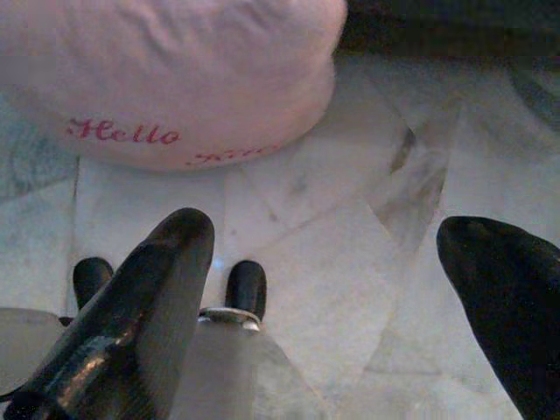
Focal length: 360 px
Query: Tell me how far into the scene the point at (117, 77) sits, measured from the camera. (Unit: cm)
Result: About 36.2 centimetres.
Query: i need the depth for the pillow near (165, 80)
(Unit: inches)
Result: About 14.4 inches.
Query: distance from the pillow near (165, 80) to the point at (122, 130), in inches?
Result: About 4.0 inches.
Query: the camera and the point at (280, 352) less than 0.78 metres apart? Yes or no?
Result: Yes.
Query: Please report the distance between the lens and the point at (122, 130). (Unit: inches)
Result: About 16.8 inches.
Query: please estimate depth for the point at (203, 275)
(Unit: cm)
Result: About 9.5 centimetres.
